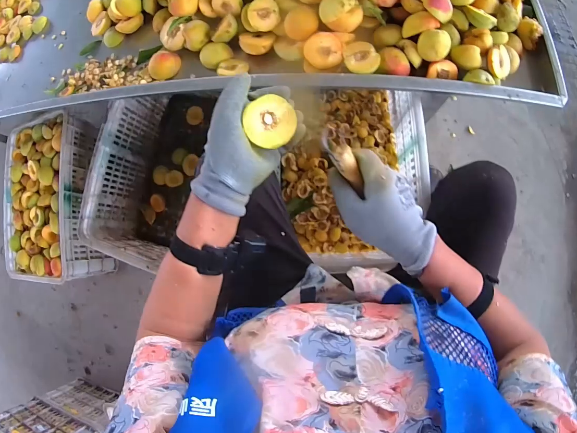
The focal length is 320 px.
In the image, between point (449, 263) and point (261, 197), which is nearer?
point (449, 263)

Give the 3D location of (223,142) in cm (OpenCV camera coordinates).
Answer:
(-6.9, -7.6, 32.2)

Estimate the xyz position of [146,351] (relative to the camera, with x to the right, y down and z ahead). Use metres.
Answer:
(-0.156, 0.153, 0.305)

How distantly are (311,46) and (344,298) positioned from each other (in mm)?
381

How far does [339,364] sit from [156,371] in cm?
17.3

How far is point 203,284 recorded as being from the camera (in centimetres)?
35.4

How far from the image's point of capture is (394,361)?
0.25m

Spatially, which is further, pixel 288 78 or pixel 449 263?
pixel 288 78

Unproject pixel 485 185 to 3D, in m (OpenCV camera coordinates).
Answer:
(0.294, -0.039, 0.410)

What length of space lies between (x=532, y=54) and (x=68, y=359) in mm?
1834

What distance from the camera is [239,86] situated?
1.050 ft

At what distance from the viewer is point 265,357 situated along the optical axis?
0.911 ft

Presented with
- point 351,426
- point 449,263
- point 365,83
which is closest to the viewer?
point 351,426

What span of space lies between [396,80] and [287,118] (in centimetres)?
22.2

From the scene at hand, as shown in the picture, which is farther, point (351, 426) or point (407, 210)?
point (407, 210)

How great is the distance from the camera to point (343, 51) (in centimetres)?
46.7

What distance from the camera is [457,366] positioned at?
0.23 m

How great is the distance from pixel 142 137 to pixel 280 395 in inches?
34.98

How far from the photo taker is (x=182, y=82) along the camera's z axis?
1.679 ft

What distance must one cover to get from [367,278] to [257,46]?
419 mm

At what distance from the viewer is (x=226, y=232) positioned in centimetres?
35.9

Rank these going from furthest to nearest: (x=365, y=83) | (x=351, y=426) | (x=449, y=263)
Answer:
1. (x=365, y=83)
2. (x=449, y=263)
3. (x=351, y=426)

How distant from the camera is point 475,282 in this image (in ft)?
1.01
